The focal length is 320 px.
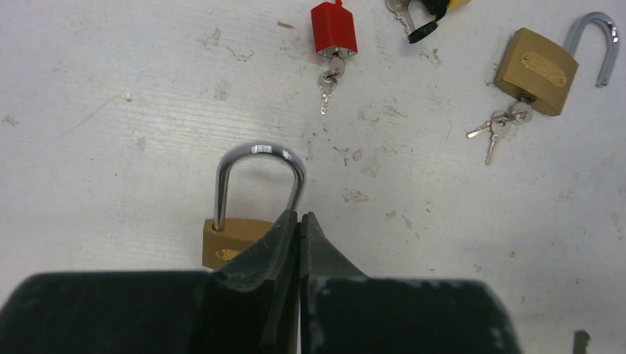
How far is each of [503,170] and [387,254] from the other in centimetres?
13.0

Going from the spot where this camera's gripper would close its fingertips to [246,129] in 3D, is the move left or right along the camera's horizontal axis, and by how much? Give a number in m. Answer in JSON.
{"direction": "left", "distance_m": 0.043}

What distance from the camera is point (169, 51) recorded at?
0.22m

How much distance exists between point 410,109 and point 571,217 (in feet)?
0.62

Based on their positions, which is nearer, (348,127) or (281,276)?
(281,276)

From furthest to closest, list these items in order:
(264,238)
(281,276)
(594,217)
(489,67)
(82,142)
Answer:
(594,217)
(489,67)
(82,142)
(264,238)
(281,276)

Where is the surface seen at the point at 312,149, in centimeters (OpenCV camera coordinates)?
(0.1, -2.4, 24.4)

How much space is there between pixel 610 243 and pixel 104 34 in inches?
18.39

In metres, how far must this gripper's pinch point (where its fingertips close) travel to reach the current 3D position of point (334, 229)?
0.10

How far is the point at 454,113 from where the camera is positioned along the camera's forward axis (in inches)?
10.59

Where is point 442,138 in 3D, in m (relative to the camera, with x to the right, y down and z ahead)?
(0.110, -0.036, 0.267)

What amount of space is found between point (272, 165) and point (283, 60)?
7.9 centimetres

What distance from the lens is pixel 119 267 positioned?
0.22m

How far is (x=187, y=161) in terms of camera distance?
226 millimetres

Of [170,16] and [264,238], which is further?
[170,16]

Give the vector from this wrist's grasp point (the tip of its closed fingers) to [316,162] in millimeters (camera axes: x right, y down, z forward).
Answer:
(9, -31, 96)

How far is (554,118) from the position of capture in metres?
0.29

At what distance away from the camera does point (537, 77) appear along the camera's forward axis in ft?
0.87

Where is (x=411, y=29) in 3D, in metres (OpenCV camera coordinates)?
(0.082, -0.123, 0.259)

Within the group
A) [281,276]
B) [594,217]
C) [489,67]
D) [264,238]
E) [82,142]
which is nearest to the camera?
[281,276]

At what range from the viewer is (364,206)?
253 mm

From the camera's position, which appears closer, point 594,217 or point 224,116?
point 224,116

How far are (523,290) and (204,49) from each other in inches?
13.21

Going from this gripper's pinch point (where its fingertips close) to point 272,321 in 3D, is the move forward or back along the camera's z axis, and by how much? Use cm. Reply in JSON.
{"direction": "back", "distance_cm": 8.2}

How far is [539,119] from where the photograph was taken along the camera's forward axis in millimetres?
287

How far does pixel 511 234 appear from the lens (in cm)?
28.2

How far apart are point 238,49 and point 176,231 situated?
138 millimetres
